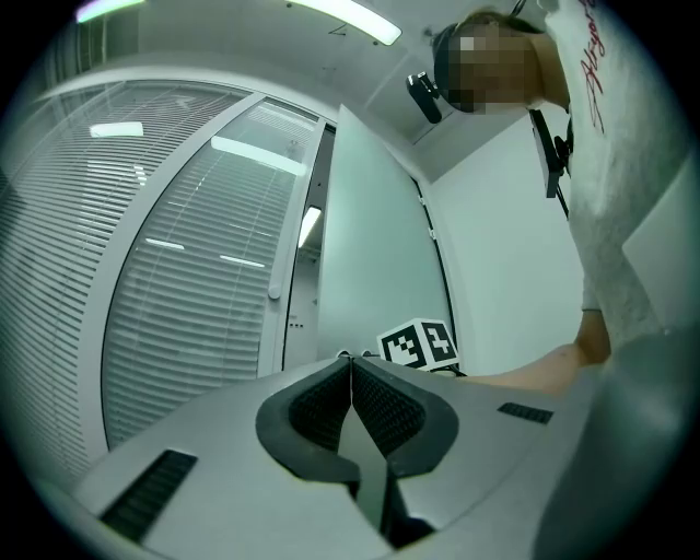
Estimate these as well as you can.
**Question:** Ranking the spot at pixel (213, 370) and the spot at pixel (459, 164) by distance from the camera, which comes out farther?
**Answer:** Of the spot at pixel (213, 370) and the spot at pixel (459, 164), the one with the larger depth is the spot at pixel (459, 164).

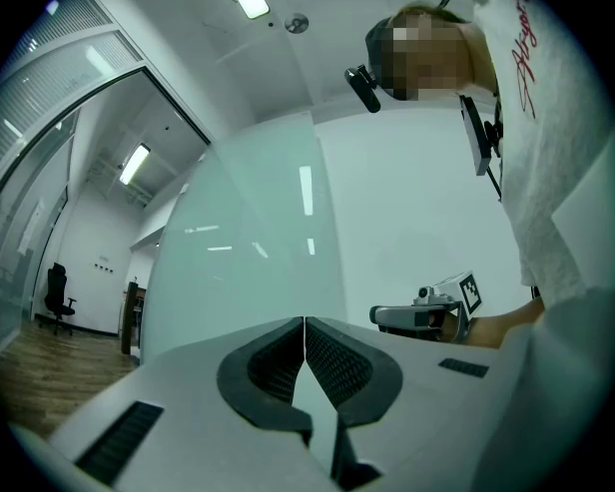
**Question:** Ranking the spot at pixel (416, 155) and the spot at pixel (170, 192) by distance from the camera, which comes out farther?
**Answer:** Of the spot at pixel (416, 155) and the spot at pixel (170, 192), the one with the larger depth is the spot at pixel (170, 192).

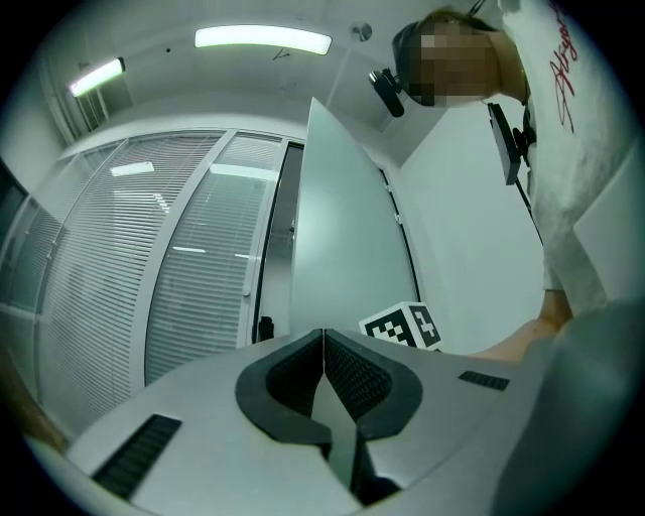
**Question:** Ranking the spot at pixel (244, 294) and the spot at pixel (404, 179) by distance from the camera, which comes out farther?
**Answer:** Of the spot at pixel (244, 294) and the spot at pixel (404, 179), the one with the larger depth is the spot at pixel (404, 179).

